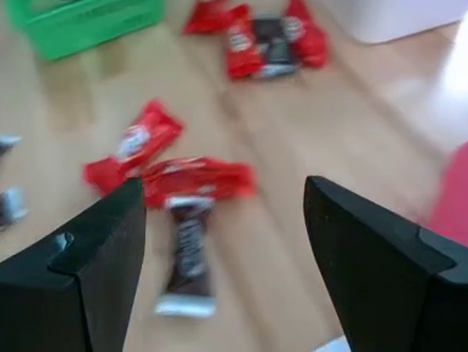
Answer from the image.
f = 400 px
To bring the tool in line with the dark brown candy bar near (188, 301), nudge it left.
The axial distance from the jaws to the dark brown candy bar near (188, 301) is 3.2 inches.
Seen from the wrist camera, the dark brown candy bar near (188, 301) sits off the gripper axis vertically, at 4.6 inches down.
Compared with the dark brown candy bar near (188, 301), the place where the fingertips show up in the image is higher.
